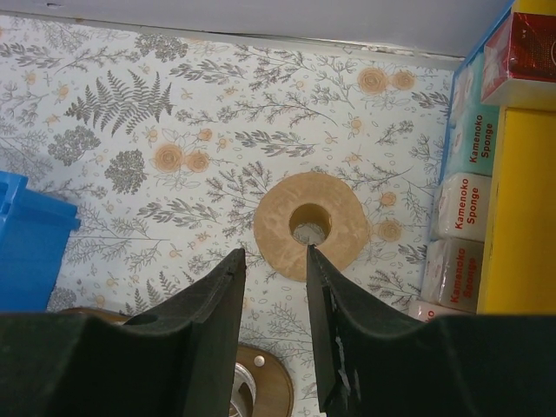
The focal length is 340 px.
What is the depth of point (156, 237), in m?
0.437
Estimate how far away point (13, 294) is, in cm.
37.1
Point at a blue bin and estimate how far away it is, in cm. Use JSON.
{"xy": [37, 221], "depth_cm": 38.3}
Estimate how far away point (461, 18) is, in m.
0.412
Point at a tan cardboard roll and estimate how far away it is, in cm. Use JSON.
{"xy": [307, 197], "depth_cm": 32.3}
